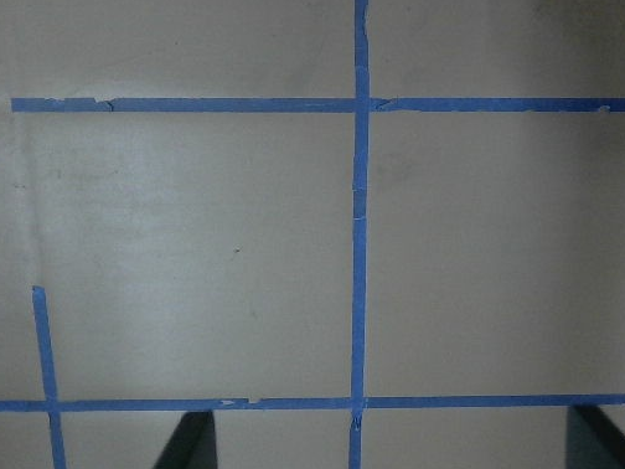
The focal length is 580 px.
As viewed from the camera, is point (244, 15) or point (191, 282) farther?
point (191, 282)

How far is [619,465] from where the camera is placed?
114mm

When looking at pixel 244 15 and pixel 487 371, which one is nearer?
pixel 244 15

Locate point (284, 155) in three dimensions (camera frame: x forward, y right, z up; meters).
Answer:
(0.423, -0.020, 0.058)

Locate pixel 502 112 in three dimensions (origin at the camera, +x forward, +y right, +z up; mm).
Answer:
(410, 138, 89)

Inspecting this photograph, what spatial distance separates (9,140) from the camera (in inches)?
16.76

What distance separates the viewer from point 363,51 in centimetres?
40.2

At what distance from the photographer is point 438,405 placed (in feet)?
1.558

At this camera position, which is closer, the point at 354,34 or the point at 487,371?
the point at 354,34

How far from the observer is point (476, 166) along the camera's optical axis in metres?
0.421

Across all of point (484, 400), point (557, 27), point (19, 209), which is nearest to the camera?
point (557, 27)

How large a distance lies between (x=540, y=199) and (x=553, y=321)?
10.2 centimetres

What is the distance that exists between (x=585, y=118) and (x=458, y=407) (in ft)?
0.820

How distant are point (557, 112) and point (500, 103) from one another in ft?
0.142

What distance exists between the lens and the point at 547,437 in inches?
18.94

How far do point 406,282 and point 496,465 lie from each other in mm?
185

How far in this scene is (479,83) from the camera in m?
0.405

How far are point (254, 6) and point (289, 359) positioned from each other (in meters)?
0.267

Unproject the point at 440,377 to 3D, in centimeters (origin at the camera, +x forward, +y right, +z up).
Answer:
(46.8, 10.4, -11.6)

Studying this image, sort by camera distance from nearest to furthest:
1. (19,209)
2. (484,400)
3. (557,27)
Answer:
(557,27)
(19,209)
(484,400)

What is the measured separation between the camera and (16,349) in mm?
470

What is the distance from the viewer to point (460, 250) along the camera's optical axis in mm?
439
